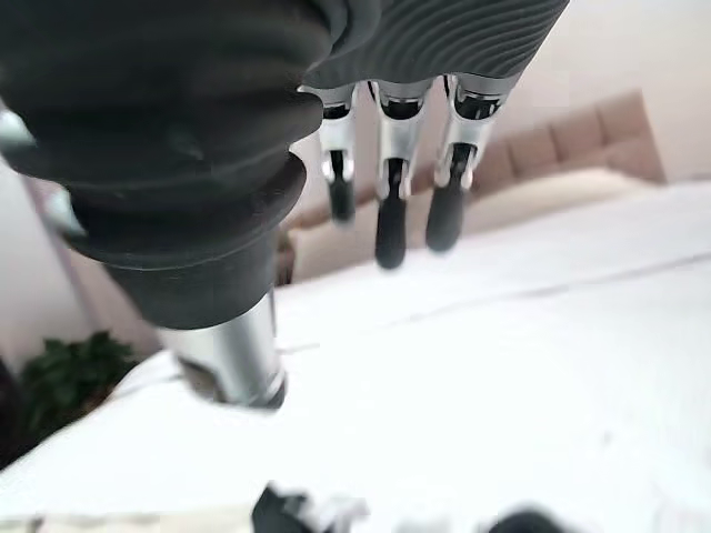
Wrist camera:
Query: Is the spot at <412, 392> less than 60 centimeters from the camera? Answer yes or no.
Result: yes
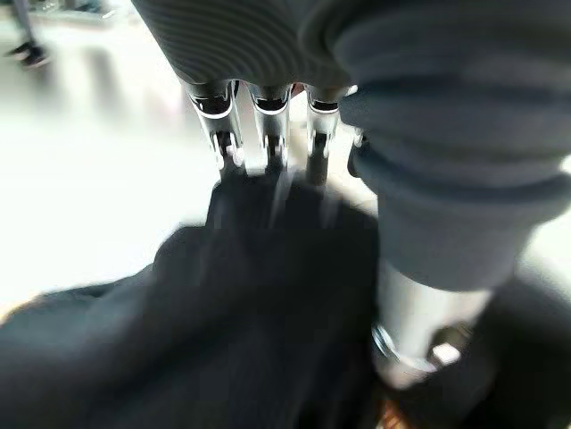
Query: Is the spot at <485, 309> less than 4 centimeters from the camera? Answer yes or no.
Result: no
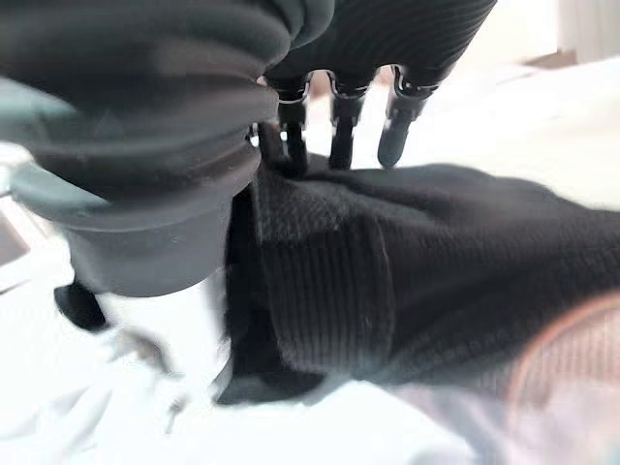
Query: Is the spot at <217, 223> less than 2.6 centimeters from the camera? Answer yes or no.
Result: no
